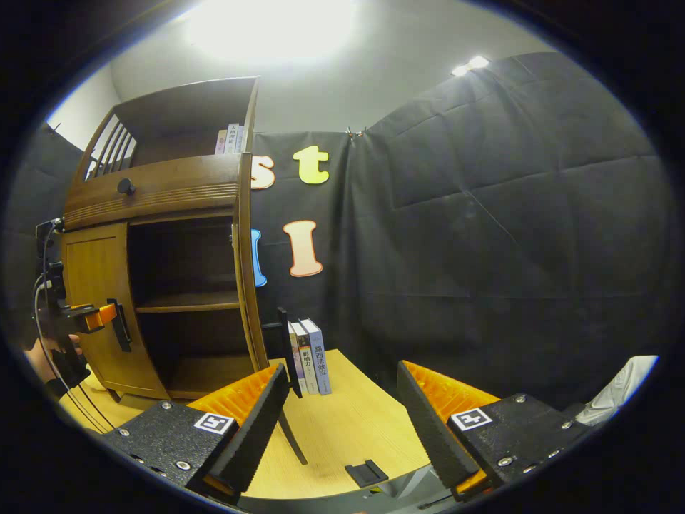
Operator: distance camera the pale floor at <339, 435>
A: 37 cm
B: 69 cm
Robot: A
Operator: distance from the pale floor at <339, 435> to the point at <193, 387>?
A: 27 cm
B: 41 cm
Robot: B
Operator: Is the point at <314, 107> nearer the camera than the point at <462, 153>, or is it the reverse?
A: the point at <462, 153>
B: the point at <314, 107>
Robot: A
